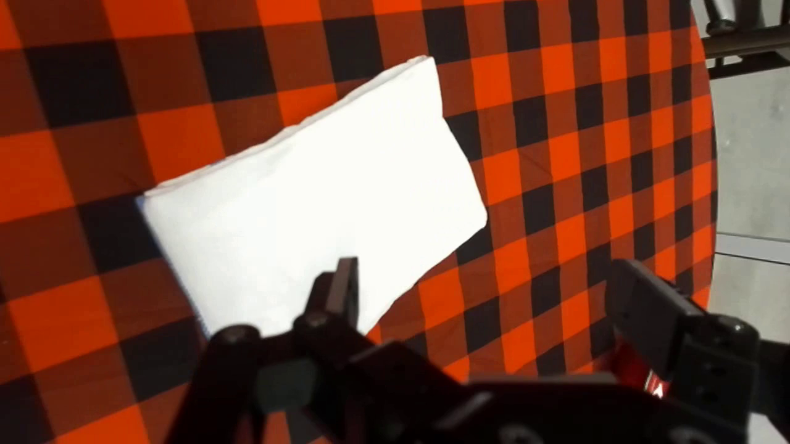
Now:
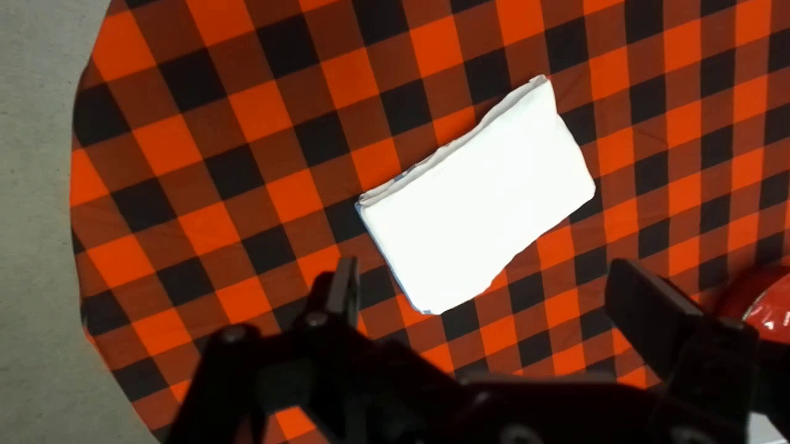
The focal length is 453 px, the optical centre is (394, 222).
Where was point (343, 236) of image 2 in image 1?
[111, 261]
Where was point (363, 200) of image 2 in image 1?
[152, 190]
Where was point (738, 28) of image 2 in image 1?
[602, 63]
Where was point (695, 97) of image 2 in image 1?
[572, 127]
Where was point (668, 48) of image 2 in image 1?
[546, 67]
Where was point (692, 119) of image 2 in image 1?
[572, 152]
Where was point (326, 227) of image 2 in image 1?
[78, 241]
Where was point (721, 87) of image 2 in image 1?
[593, 123]
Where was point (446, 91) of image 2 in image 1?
[298, 56]
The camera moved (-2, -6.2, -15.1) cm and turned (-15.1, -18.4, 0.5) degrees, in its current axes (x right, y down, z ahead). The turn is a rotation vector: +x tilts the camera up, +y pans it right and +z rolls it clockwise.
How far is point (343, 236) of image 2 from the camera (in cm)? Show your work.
Same point in image 1: (111, 261)
Lens distortion: small
Without the rotation = (111, 261) rotated by (15.1, 18.4, -0.5) degrees = (283, 144)
Shift in y = 144 - 236 = -92 px
Pixels from centre = 144 - 222 = -78 px
Depth = (focal length · move down - pixels from centre · move ahead) / shift = (453 · (-6.2) - (-78) · (-15.1)) / (-92) = (-2808.6 - 1177.8) / (-92) = -3986.4 / (-92) = 43.3 cm
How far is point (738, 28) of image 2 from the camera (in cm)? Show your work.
Same point in image 1: (602, 63)
Lens distortion: small
Without the rotation = (602, 63) rotated by (15.1, 18.4, -0.5) degrees = (878, -164)
Shift in y = -164 - 28 = -192 px
Pixels from centre = -164 - 222 = -386 px
Depth = (focal length · move down - pixels from centre · move ahead) / shift = (453 · (-6.2) - (-386) · (-15.1)) / (-192) = (-2808.6 - 5828.6) / (-192) = -8637.2 / (-192) = 45.0 cm
